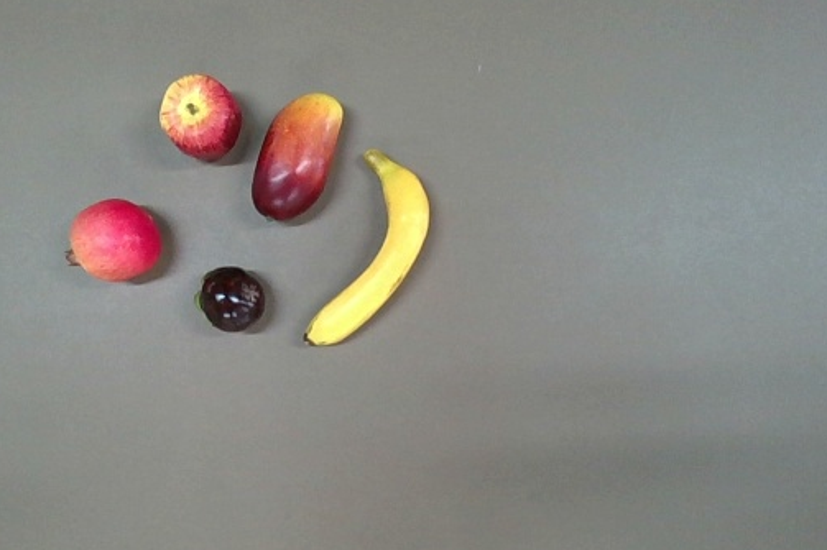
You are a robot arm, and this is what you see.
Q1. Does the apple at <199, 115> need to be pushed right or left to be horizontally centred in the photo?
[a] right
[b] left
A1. [a]

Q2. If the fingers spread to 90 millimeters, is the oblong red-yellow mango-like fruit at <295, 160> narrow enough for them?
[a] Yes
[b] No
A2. [a]

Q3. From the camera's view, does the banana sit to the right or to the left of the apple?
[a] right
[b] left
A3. [a]

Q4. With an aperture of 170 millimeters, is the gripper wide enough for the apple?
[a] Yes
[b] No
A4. [a]

